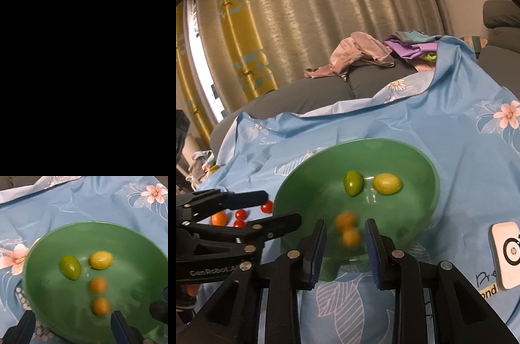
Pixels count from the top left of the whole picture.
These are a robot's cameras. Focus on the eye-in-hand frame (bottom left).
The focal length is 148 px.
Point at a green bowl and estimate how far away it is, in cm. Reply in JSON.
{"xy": [36, 272], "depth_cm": 20.4}
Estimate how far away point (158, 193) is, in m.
0.45
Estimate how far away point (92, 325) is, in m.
0.21
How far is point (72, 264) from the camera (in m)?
0.25
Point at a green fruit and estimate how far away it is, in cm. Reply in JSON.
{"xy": [70, 267], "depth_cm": 24.6}
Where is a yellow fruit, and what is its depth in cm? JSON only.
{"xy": [101, 260], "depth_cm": 25.5}
